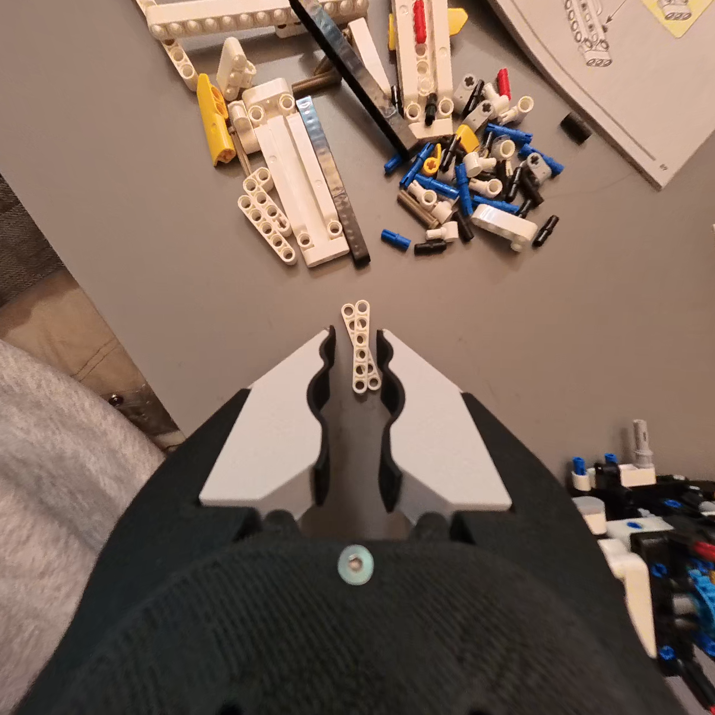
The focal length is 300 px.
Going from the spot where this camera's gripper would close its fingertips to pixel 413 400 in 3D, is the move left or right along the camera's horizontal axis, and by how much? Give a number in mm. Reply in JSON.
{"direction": "right", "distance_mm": 17}

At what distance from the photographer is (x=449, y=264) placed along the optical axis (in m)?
0.160

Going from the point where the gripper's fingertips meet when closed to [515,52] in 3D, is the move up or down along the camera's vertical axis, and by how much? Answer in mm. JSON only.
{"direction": "up", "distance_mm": 144}

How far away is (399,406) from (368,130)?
0.146 meters

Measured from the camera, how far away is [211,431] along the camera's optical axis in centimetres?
7.9

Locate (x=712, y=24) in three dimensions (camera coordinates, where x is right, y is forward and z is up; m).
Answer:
(0.183, 0.155, 0.172)

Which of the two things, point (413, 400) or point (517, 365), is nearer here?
point (413, 400)

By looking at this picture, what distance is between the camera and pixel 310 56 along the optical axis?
15.3 centimetres

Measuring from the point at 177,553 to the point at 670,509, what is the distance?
0.180 m

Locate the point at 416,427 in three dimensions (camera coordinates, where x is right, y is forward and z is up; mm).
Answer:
(16, 81, -19)

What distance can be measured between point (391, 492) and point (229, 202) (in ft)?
0.519

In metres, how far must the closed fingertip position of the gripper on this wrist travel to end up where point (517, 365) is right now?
0.090

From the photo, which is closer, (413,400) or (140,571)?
(140,571)

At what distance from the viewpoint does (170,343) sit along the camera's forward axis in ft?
0.519

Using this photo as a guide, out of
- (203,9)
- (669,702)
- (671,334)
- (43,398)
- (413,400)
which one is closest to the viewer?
(669,702)

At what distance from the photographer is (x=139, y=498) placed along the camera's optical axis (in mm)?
64

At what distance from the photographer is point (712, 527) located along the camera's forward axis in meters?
0.114

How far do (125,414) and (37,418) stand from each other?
0.059 m

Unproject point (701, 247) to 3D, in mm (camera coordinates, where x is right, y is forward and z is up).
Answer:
(186, 162, 59)

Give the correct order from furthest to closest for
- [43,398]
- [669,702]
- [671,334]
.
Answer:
[43,398] > [671,334] > [669,702]

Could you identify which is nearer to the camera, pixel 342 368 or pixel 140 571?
pixel 140 571

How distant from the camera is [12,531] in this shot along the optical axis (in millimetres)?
134

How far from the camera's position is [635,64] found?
15.5 cm

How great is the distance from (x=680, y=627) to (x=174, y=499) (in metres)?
0.179

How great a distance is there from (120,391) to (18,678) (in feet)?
0.531

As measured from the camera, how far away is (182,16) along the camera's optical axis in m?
0.136

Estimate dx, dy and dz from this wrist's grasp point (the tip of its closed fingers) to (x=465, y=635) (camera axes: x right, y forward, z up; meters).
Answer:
(0.015, -0.110, -0.054)
